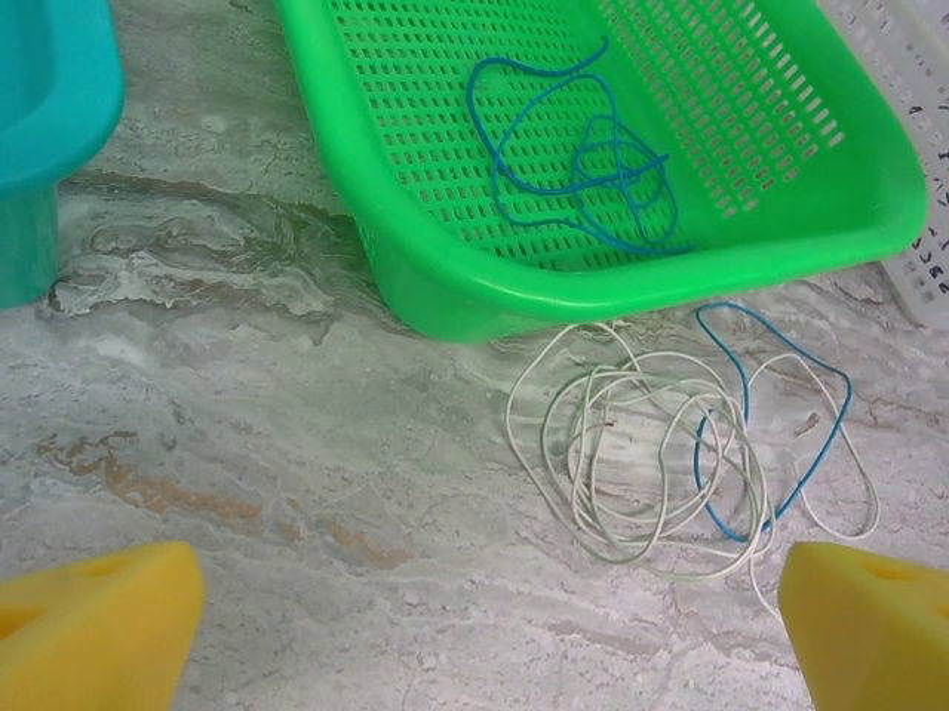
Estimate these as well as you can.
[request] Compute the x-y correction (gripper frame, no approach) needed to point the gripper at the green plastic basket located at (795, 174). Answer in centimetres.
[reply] The gripper should go 15.2 cm to the right and 3.0 cm up.
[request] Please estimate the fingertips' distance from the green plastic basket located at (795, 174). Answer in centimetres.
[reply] Distance is 27.8 cm.
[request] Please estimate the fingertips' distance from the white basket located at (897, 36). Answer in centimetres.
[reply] Distance is 39.1 cm.
